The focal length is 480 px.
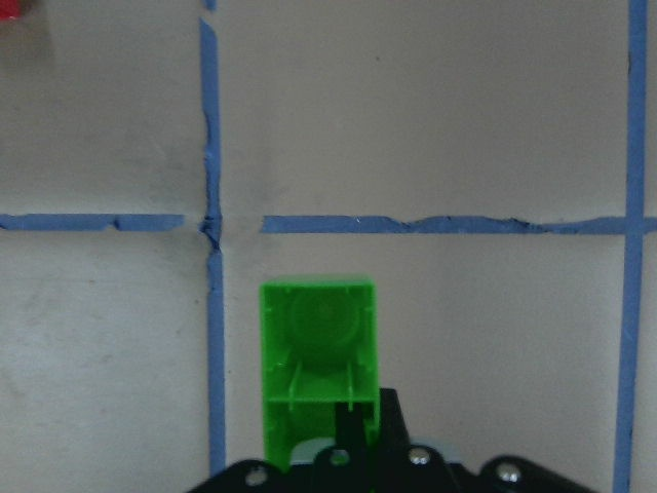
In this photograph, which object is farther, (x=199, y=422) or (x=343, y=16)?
(x=199, y=422)

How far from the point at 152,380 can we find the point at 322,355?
0.522 feet

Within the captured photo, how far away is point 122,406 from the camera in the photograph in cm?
29.0

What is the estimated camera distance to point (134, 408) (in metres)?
0.29

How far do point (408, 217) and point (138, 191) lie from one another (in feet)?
0.52

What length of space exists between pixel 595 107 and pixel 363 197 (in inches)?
5.49

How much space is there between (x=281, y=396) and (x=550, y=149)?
0.21 m

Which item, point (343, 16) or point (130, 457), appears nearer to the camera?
point (343, 16)

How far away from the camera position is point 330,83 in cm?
27.2

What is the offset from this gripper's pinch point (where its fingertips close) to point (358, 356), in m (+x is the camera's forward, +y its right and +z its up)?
(0.014, -0.001, 0.017)

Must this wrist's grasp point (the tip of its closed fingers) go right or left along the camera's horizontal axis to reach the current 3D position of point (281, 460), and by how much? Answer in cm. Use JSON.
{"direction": "left", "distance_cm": 2.8}

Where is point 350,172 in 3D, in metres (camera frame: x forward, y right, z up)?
(0.275, 0.011, 0.043)

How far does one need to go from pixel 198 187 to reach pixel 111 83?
78mm

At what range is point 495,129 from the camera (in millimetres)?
271

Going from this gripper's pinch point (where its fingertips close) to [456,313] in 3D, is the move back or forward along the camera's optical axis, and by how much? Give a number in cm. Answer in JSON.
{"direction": "forward", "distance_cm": 11.9}

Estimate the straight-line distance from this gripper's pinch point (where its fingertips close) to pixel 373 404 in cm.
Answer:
1.8

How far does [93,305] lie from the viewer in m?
0.29

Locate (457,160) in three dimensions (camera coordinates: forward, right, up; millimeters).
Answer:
(273, 72, 49)

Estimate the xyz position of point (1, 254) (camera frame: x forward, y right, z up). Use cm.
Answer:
(28.6, -19.8, -0.5)

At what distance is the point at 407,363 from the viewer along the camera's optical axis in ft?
0.93

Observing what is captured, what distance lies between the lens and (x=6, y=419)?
29.4cm

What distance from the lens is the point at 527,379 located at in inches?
11.05

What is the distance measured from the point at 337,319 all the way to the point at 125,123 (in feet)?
0.61

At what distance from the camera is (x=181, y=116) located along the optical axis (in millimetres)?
276
